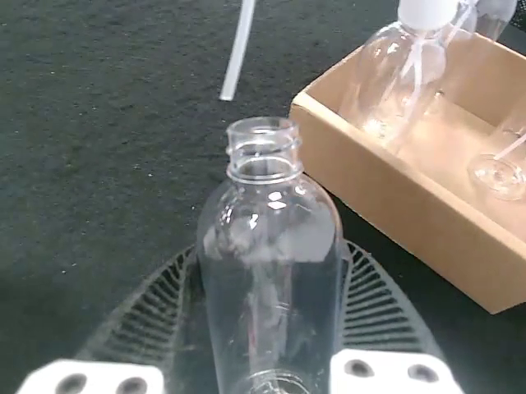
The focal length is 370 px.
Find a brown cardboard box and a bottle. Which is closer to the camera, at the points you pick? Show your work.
Brown cardboard box: pixel (415, 194), depth: about 19.1 cm
Bottle: pixel (403, 59), depth: about 16.9 cm
Comparison: 16.9 < 19.1
Answer: bottle
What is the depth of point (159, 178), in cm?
22.7
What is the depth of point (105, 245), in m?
0.202
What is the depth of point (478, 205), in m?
0.232
